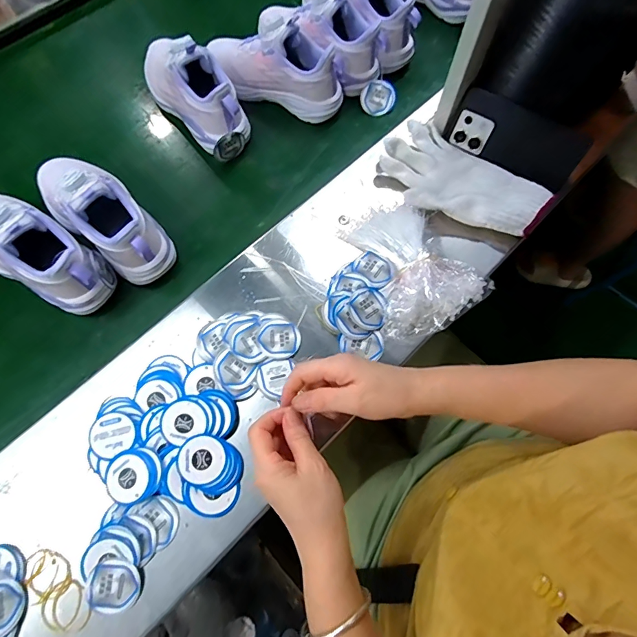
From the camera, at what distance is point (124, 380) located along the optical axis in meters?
0.45

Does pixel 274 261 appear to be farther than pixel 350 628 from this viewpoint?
Yes

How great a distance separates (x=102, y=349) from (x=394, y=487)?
0.40 m

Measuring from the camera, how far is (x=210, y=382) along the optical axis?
438mm

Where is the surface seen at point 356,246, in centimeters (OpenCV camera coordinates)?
(4.7, -8.9, 50.8)

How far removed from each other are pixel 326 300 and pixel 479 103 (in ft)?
1.06

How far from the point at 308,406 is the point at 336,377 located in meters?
0.04

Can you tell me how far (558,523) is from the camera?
268 millimetres

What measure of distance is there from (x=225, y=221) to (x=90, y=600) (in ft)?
1.44

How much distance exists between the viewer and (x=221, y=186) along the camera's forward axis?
571mm

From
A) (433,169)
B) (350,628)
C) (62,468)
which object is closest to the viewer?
(350,628)

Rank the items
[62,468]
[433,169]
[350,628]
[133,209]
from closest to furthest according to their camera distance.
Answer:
[350,628]
[62,468]
[133,209]
[433,169]

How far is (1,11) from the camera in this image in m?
0.71

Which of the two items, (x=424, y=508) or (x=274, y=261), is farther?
(x=274, y=261)

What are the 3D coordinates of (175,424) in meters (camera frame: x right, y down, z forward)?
(-0.146, 0.108, 0.415)

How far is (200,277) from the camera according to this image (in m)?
0.53

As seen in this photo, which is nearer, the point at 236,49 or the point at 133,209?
the point at 133,209

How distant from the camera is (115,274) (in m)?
0.50

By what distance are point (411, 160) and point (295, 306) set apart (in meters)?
0.25

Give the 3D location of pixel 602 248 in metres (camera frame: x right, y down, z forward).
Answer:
(0.896, -0.220, 1.286)

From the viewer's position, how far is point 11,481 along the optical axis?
1.350 ft

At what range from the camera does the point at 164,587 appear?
382 millimetres

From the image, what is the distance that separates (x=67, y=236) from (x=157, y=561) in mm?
356
